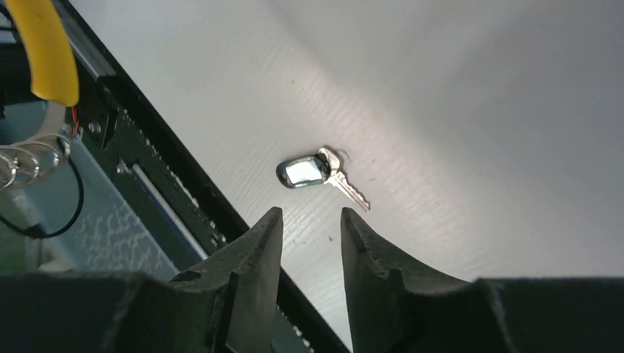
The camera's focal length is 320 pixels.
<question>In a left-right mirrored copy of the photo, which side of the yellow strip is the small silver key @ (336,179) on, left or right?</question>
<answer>Left.</answer>
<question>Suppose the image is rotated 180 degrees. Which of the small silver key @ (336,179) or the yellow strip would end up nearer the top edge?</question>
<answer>The small silver key.</answer>
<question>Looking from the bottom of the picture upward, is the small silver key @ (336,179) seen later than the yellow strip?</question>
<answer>No.</answer>
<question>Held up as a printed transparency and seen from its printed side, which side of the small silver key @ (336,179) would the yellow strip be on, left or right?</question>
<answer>Left.</answer>
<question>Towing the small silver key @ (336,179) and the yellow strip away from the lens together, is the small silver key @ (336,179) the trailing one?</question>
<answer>No.</answer>
